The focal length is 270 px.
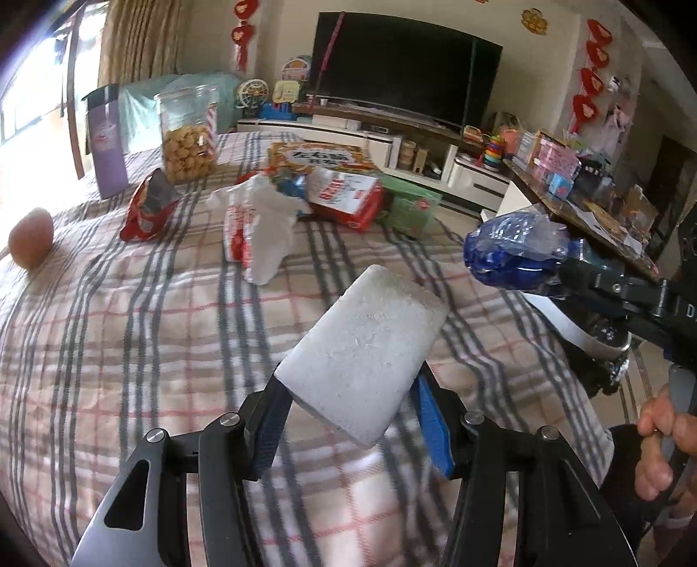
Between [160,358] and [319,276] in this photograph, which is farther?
[319,276]

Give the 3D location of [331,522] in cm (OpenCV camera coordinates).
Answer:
(-1.1, 10.9, 9.8)

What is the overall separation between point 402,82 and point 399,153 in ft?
1.653

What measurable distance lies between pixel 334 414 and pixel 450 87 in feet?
5.981

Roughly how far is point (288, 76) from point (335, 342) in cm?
222.0

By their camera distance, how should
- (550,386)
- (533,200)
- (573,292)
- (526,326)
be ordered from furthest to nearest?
1. (533,200)
2. (526,326)
3. (550,386)
4. (573,292)

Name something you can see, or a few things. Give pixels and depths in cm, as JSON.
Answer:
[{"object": "bed", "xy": [131, 332], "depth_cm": 14.1}, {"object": "white bag", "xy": [257, 227], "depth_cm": 17.5}, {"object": "red packet", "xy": [146, 210], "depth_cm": 19.1}, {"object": "white foam block", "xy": [364, 356], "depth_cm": 10.5}]

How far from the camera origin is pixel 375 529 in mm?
94

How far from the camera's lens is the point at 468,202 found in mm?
1507

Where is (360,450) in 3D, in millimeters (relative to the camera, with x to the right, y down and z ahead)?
(4, 81, 127)

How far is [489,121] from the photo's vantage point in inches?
54.31

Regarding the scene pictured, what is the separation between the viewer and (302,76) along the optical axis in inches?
56.89

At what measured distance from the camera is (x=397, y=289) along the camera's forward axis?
130mm

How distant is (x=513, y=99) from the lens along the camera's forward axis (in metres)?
1.211

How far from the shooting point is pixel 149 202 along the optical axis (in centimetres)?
19.1

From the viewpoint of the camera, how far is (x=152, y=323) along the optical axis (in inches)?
5.91

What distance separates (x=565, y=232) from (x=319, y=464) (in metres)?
0.191
